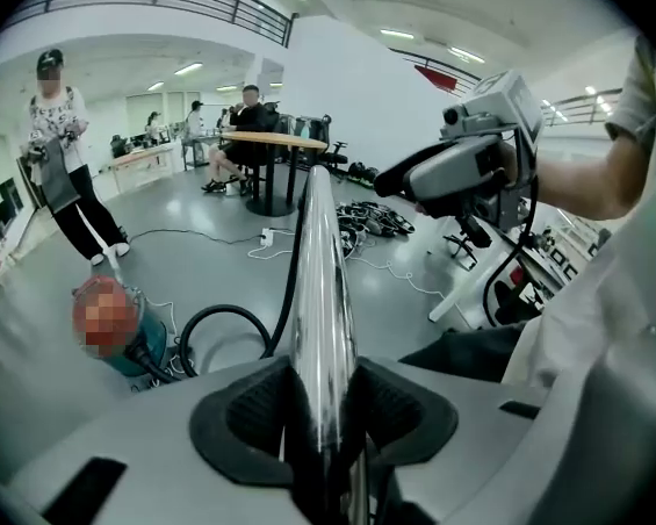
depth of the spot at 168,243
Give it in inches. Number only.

45.6

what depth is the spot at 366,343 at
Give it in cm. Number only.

94.4

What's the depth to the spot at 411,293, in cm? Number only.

136.9

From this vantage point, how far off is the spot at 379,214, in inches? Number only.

86.2

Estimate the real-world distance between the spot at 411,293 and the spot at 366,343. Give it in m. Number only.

0.669

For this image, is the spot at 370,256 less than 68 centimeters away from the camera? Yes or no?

no

